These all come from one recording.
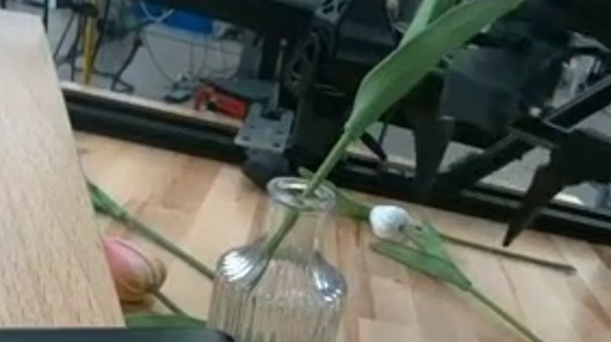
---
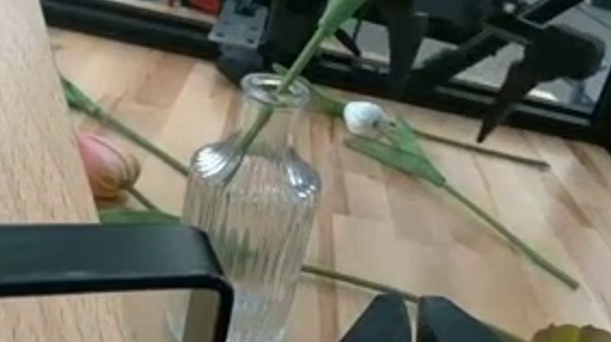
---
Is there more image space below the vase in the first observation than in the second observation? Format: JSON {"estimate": "no"}
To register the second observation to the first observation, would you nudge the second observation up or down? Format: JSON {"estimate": "down"}
